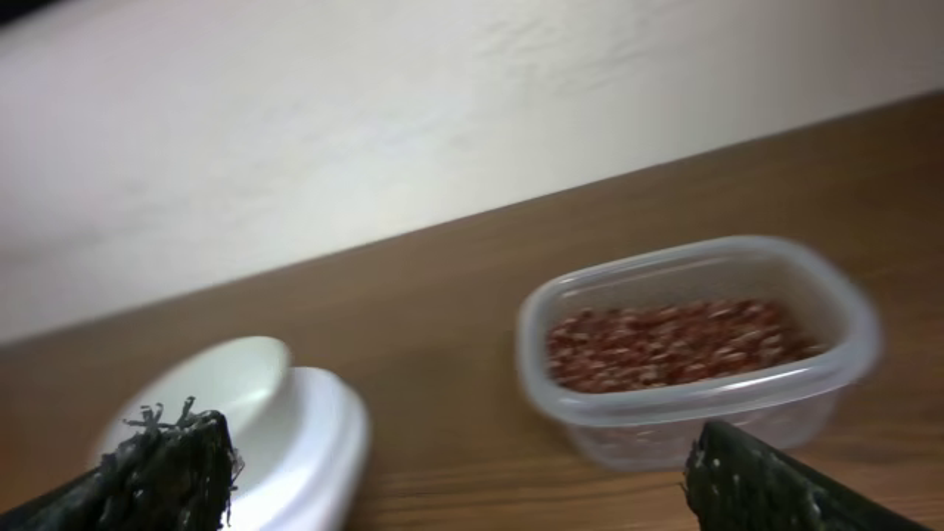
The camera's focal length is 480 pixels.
Tell me the sideways offset of the bowl at (634, 428) relative to the end effector. A rough figure will do.
About 8 centimeters right, I think.
How far must the end effector move forward until its tips are level with the bowl at (634, 428)? A rough figure will do.
10 centimeters in the pointing direction.
